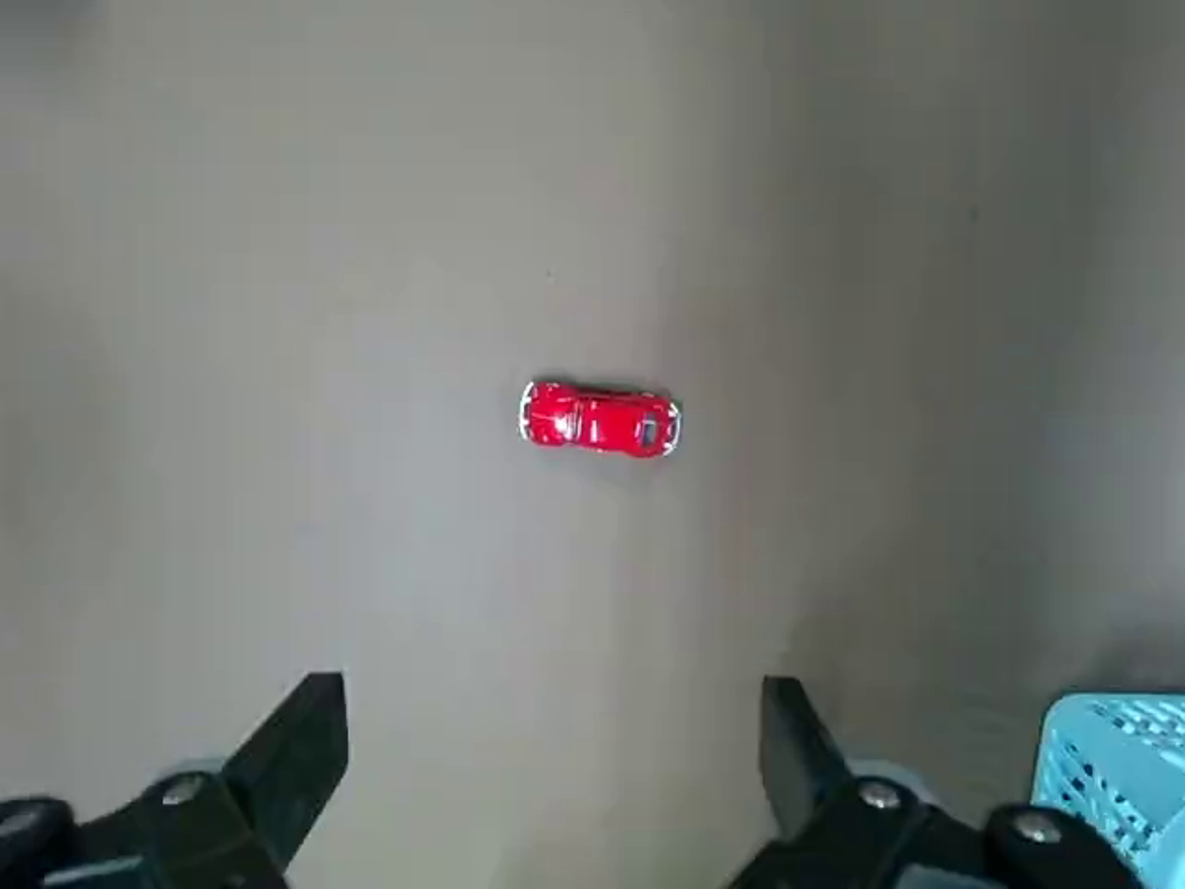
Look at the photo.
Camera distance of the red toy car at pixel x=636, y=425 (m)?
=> ~0.507 m
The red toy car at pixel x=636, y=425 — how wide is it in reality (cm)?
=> ~4.1 cm
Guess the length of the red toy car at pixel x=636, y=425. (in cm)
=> ~11.9 cm
